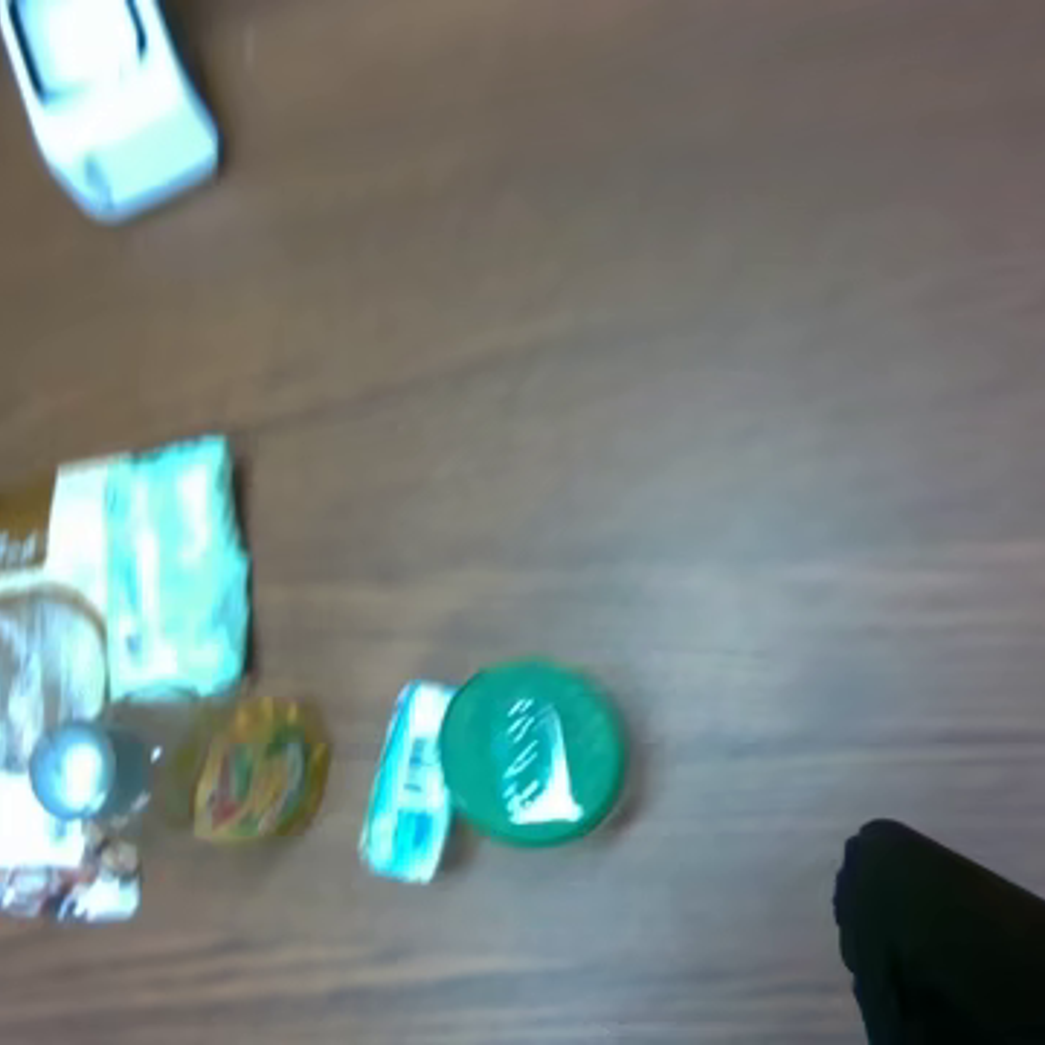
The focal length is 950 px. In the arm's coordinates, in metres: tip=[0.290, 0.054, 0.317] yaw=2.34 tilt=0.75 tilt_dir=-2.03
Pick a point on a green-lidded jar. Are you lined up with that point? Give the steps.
Green-lidded jar: pixel (535, 753)
Where the gripper would land if lowered straight down: (603, 806)
Error right in the picture ≈ -0.022 m
Error up in the picture ≈ 0.017 m
Picture right, in the arm's axes = (cos(yaw), sin(yaw)) = (cos(2.34), sin(2.34)) = (-0.696, 0.718)
Picture up, in the arm's axes = (-sin(yaw), cos(yaw)) = (-0.718, -0.696)
Move = error right * picture right + error up * picture up = -0.022 * (-0.696, 0.718) + 0.017 * (-0.718, -0.696) = (0.003, -0.028) m
New position = tip + move = (0.290, 0.054) + (0.003, -0.028) = (0.293, 0.026) m
Distance to move = sqrt(0.003^2 + (-0.028)^2) = 0.028 m
Lined up (within 0.02 m)? 0.028 >= 0.02, so no
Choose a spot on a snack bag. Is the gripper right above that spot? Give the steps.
Snack bag: pixel (59, 582)
Where the gripper would land if lowered straight down: (603, 806)
Error right in the picture ≈ -0.274 m
Error up in the picture ≈ 0.104 m
Picture right, in the arm's axes = (cos(yaw), sin(yaw)) = (cos(2.34), sin(2.34)) = (-0.696, 0.718)
Picture up, in the arm's axes = (-sin(yaw), cos(yaw)) = (-0.718, -0.696)
Move = error right * picture right + error up * picture up = -0.274 * (-0.696, 0.718) + 0.104 * (-0.718, -0.696) = (0.116, -0.269) m
New position = tip + move = (0.290, 0.054) + (0.116, -0.269) = (0.406, -0.215) m
Distance to move = sqrt(0.116^2 + (-0.269)^2) = 0.293 m
Lined up (within 0.02 m)? 0.293 >= 0.02, so no
